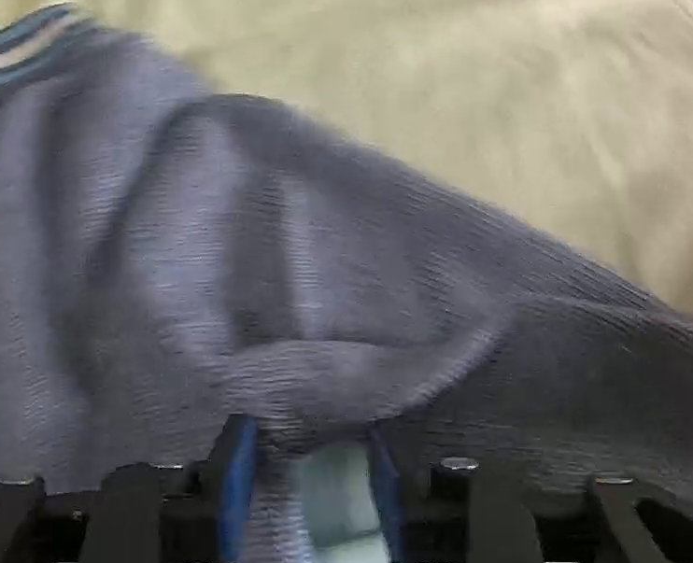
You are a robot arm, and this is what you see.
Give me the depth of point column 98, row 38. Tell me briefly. 268 mm.
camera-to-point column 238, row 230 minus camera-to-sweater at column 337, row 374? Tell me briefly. Point column 238, row 230 is farther by 58 mm.
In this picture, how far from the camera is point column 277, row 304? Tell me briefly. It's 196 mm away.
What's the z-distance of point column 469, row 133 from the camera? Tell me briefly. I'd estimate 235 mm.
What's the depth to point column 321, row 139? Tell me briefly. The depth is 228 mm.
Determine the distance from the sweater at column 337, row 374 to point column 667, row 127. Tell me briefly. Just about 153 mm.
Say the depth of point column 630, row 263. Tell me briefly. That's 201 mm.
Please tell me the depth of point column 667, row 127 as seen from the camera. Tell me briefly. 224 mm from the camera.
